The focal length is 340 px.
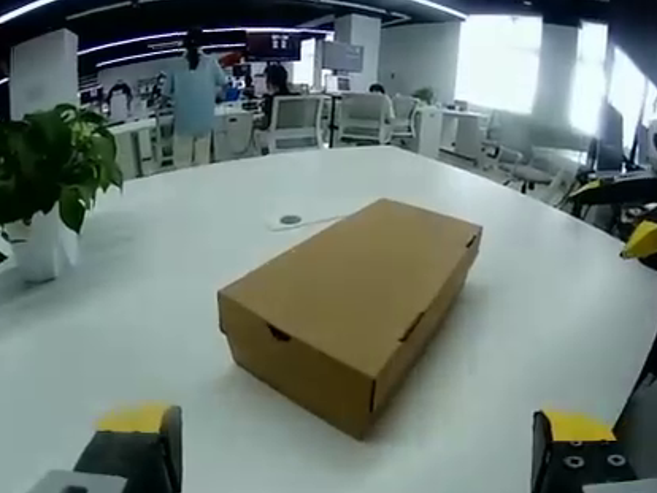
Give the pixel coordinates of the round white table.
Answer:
(73, 352)

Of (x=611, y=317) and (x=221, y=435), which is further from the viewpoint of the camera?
(x=611, y=317)

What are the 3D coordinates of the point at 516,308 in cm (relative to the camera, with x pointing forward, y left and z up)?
(39.7, -25.4, -8.3)

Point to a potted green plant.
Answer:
(34, 186)

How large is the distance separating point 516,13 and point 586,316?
16.961ft

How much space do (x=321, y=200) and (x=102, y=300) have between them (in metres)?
0.49

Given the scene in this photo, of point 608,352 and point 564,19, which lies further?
point 564,19

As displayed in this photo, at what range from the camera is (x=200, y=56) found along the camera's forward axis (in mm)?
2268

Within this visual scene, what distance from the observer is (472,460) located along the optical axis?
0.712 feet

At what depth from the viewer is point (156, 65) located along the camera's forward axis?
17.223ft

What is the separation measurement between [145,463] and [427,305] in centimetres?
24.1

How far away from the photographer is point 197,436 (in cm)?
24.2

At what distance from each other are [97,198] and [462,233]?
0.95 metres

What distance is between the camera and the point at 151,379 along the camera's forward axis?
29.3 centimetres

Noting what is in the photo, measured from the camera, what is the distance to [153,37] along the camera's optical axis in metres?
4.75

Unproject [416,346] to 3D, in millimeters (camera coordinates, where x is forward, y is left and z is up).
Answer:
(279, -77, -88)

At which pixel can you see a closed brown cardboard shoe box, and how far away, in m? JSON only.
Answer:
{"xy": [351, 294], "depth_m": 0.279}

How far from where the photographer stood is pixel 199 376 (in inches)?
11.97

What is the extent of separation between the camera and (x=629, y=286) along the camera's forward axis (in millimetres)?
434

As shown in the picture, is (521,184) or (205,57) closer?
(205,57)
